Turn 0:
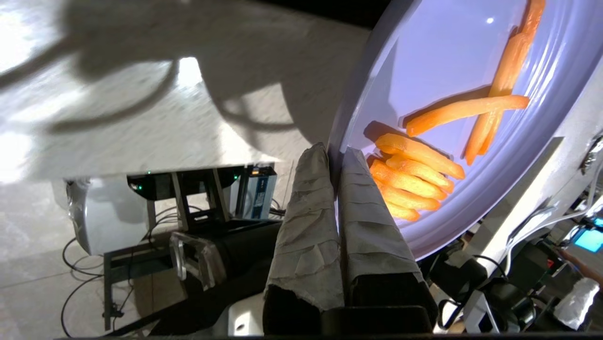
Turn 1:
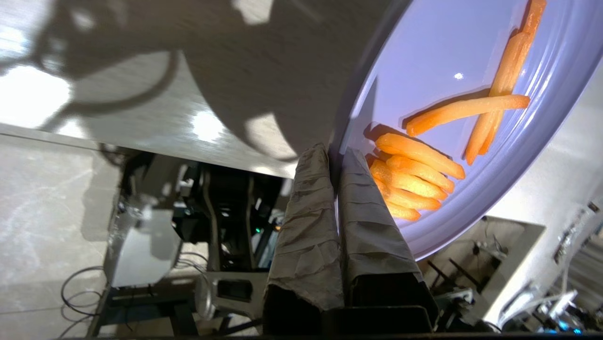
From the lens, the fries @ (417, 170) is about 16.7 centimeters away.
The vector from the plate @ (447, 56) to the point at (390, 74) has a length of 3.4 centimeters.
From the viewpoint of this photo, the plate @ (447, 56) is 14.0 centimeters away.
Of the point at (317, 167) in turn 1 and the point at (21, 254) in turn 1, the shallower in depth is the point at (317, 167) in turn 1.
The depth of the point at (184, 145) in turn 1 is 19.4 centimeters.
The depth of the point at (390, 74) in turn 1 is 12.8 centimeters.
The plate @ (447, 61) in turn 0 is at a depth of 14.2 centimeters.
